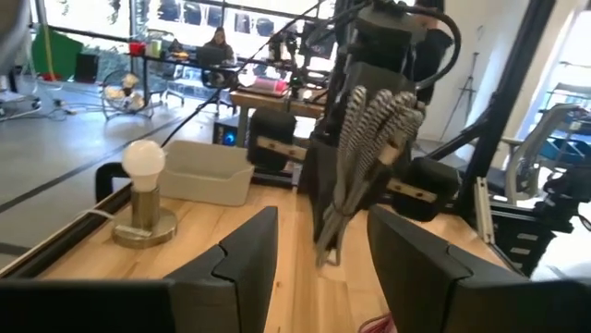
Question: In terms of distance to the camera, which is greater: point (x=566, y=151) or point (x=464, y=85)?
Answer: The more distant is point (x=464, y=85).

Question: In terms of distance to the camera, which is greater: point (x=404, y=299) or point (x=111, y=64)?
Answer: The more distant is point (x=111, y=64).

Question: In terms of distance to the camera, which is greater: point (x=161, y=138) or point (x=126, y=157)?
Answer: The more distant is point (x=161, y=138).

